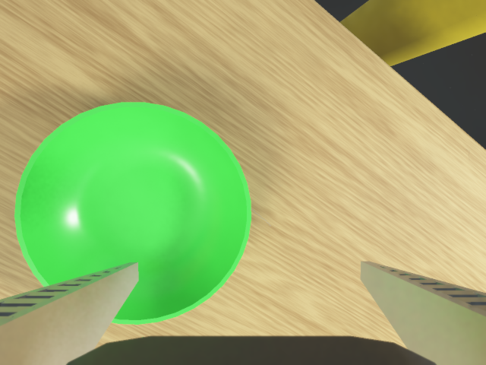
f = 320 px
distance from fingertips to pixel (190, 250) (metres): 0.110
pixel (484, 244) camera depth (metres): 0.302
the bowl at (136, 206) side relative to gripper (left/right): left
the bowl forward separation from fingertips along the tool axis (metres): 0.094
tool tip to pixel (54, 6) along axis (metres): 0.080
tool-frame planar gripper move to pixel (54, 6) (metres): left: 0.128, up: 0.149
